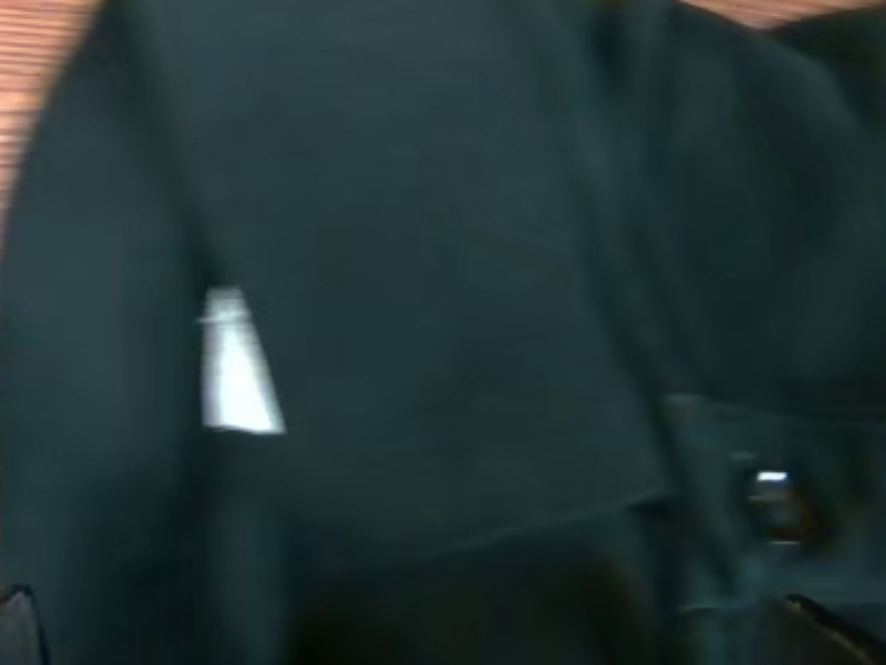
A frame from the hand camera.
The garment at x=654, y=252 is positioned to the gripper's right.
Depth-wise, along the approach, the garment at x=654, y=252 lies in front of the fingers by 9.9 cm.
